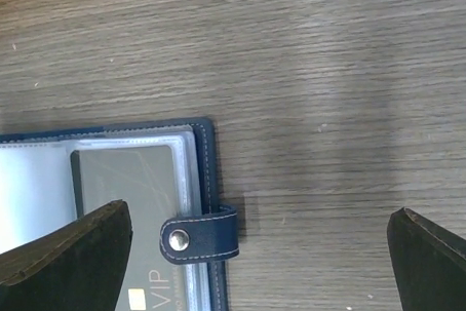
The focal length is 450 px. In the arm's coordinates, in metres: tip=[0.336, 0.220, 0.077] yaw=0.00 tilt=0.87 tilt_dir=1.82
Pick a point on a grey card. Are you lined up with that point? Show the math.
Grey card: at (127, 173)
Spot straight below the gripper: (298, 197)
Gap right in the picture ~ -0.085 m
Gap up in the picture ~ 0.010 m
Picture right, in the arm's axes = (cos(yaw), sin(yaw)) = (cos(0.00), sin(0.00)) = (1.000, 0.000)
Picture up, in the arm's axes = (-sin(yaw), cos(yaw)) = (0.000, 1.000)
Move = gap right * picture right + gap up * picture up = -0.085 * (1.000, 0.000) + 0.010 * (0.000, 1.000) = (-0.085, 0.010) m
New position = tip + move = (0.336, 0.220) + (-0.085, 0.010) = (0.251, 0.230) m
Distance to move = sqrt((-0.085)**2 + 0.010**2) = 0.086 m
Lined up (within 0.02 m)? 0.086 >= 0.02, so no
